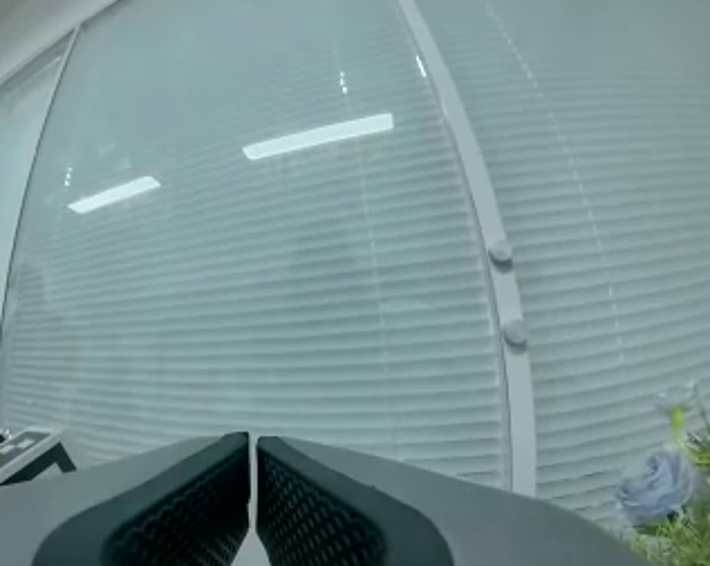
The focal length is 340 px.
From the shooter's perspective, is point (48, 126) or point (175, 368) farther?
point (48, 126)

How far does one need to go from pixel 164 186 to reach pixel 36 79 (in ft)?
3.034

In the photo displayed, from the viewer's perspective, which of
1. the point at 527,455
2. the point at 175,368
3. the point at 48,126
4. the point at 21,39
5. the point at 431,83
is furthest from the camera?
the point at 21,39

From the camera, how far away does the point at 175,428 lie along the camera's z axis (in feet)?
1.430

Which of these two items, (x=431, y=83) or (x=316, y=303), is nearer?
(x=316, y=303)

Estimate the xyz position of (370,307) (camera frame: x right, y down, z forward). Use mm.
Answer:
(21, 33, 463)

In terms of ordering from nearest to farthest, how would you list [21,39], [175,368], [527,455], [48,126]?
[527,455] < [175,368] < [48,126] < [21,39]

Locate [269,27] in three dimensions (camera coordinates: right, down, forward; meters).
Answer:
(-0.151, -0.551, 0.604)

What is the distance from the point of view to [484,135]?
1.647 feet

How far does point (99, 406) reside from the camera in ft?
1.473

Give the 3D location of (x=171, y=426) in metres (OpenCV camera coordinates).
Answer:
(-0.264, 0.223, 0.437)

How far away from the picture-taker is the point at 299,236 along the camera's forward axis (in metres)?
0.494

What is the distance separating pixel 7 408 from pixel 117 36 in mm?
1060

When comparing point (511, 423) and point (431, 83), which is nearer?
point (511, 423)

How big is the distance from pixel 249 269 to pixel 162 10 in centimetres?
86.3

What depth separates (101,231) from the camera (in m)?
0.529

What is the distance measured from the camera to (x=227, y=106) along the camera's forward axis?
22.21 inches

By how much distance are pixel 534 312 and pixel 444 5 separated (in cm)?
58.3

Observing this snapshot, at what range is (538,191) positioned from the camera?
1.563 feet

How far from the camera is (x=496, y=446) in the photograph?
1.348ft

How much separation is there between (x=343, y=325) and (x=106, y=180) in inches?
22.57

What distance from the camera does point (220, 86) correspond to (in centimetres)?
57.8

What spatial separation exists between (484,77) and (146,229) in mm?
645
